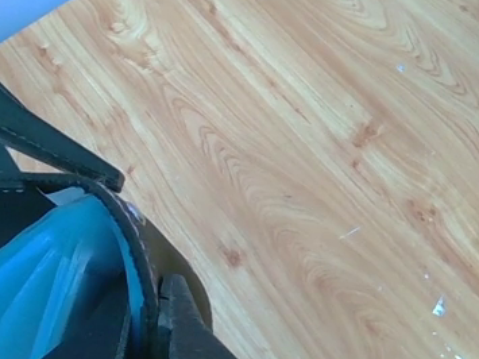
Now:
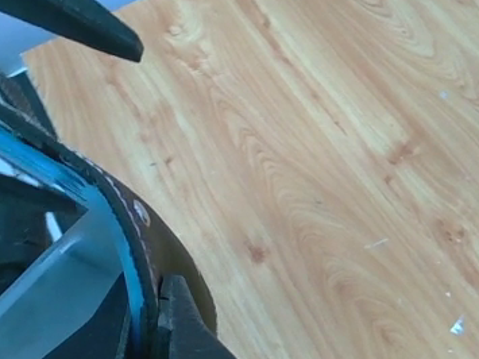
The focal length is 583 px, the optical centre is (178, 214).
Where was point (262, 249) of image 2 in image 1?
[237, 252]
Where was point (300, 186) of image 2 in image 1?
[267, 182]
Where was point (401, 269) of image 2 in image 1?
[378, 256]
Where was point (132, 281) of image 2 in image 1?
on the gripper
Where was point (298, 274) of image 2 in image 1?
[277, 274]
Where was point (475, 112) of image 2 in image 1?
[434, 83]
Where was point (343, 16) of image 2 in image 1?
out of view
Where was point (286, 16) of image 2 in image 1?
[232, 0]
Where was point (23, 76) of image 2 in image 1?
out of view
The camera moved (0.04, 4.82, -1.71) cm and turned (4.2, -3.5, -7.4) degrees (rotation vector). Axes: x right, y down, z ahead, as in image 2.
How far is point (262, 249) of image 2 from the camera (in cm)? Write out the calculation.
Match in image 1: (237, 252)
Lens distortion: small
Corrected for the turn = (237, 252) rotated by (-4.2, 3.5, 7.4) degrees = (266, 305)
Disparity in y = 305 - 249 = 56 px
Pixels from centre = 305 - 214 = 91 px
Depth = (focal length * move down - pixels from centre * move ahead) / disparity = (583 * 4.82 - 91 * (-1.71)) / 56 = (2810.06 - (-155.61)) / 56 = 2965.67 / 56 = 53.0 cm
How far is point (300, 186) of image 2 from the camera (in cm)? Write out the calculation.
Match in image 1: (267, 182)
Lens distortion: small
Corrected for the turn = (267, 182) rotated by (-4.2, 3.5, 7.4) degrees = (304, 239)
Disparity in y = 239 - 186 = 53 px
Pixels from centre = 239 - 214 = 25 px
Depth = (focal length * move down - pixels from centre * move ahead) / disparity = (583 * 4.82 - 25 * (-1.71)) / 53 = (2810.06 - (-42.75)) / 53 = 2852.81 / 53 = 53.8 cm
